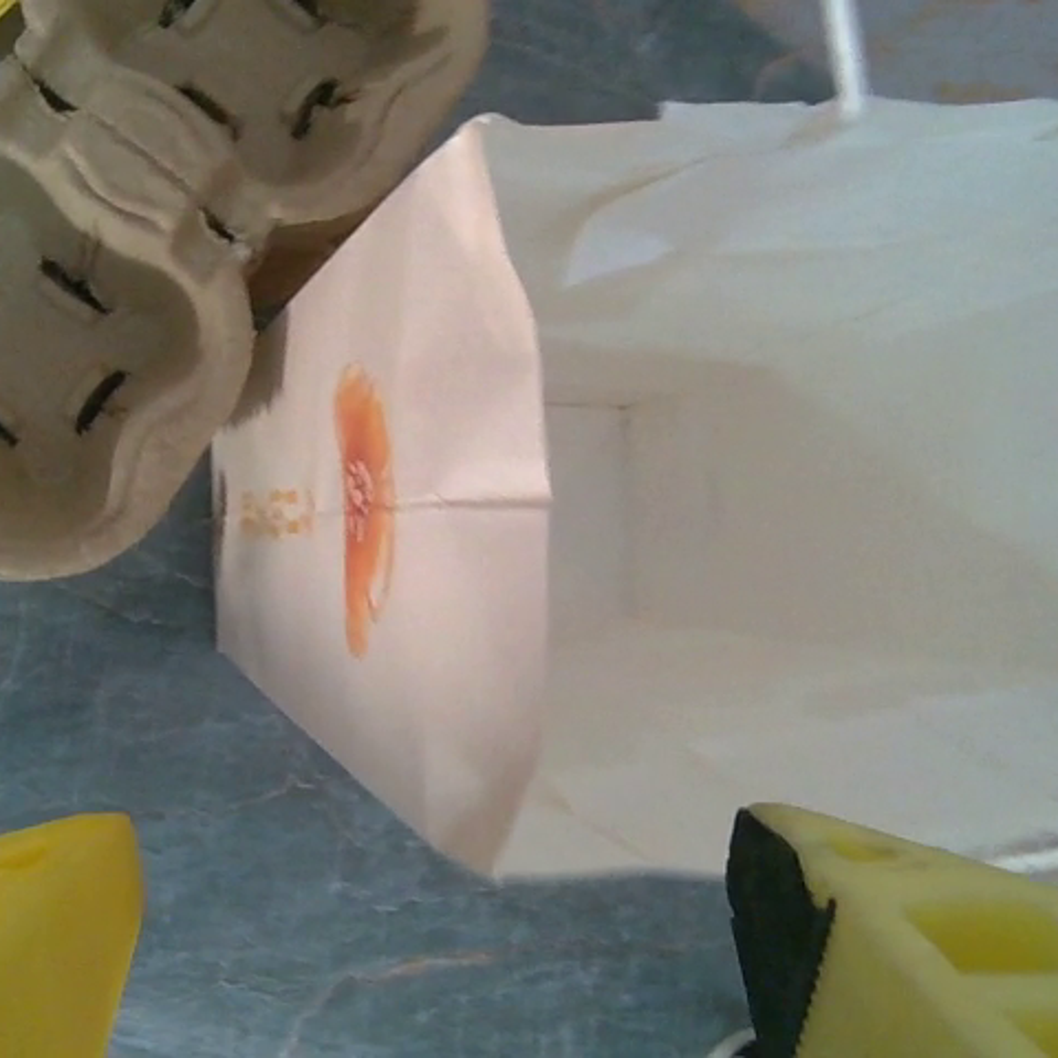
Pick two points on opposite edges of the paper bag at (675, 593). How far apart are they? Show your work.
True size ≈ 11.8 cm
Endpoints: (675, 106), (675, 869)
Size in pixels = 869 - 106 = 763 px
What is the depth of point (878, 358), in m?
0.295
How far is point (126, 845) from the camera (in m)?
0.093
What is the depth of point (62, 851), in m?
0.080
